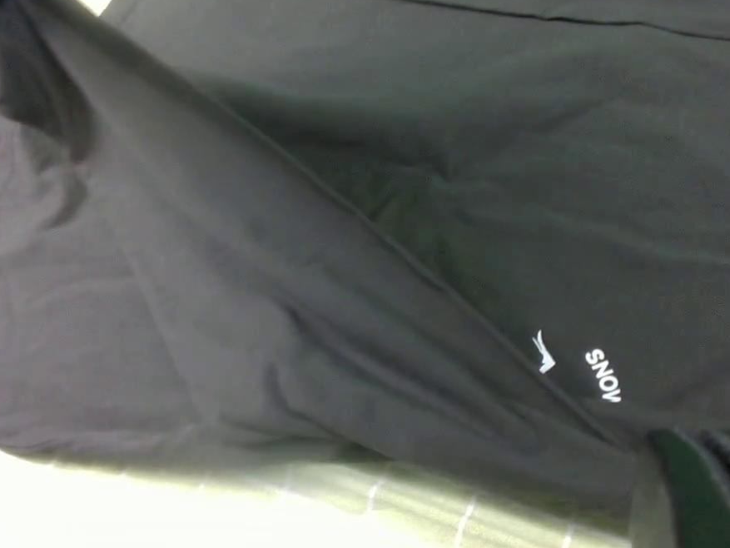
- What is the distance between the camera and the spot at pixel (88, 392)? Measure in inches. Return JSON.
- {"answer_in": 18.6}
- How far do you reckon the spot at pixel (541, 42) is from the spot at pixel (593, 445)? Measure in inches. Return JSON.
- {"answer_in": 11.1}
- How far back from the lens is the spot at pixel (238, 436)? Measure in inches. Return JSON.
- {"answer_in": 16.9}
- I want to know how far the spot at pixel (541, 42) is from the camera. Measure in inches. Return JSON.
- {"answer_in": 20.1}
- How far from the spot at pixel (238, 436) is the spot at pixel (88, 392)? Measure in inches. Return JSON.
- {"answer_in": 4.2}
- Which is further off, the spot at pixel (447, 6) or the spot at pixel (419, 386)? Return JSON.
- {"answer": "spot at pixel (447, 6)"}
